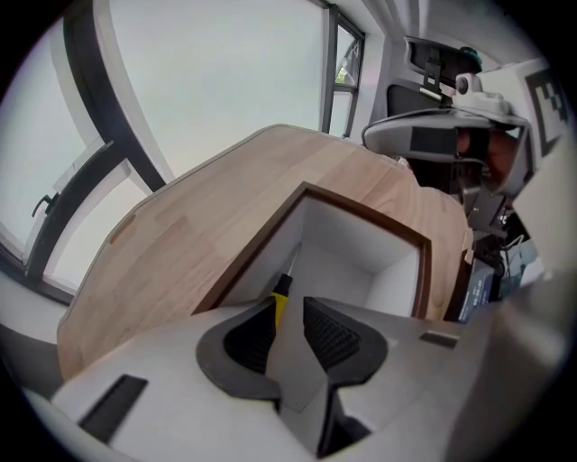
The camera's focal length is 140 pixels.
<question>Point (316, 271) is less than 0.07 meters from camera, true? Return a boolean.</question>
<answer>false</answer>
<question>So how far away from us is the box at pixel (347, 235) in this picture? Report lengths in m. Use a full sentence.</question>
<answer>Looking through the camera, the box at pixel (347, 235) is about 0.133 meters away.</answer>
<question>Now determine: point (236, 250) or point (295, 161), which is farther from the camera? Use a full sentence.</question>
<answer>Between point (236, 250) and point (295, 161), the one lying at greater depth is point (295, 161).</answer>
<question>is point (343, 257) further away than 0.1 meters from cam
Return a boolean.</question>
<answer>true</answer>
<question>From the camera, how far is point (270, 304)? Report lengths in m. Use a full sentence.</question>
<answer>The depth at point (270, 304) is 0.087 meters.</answer>
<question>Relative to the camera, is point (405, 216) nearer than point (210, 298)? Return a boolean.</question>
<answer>false</answer>
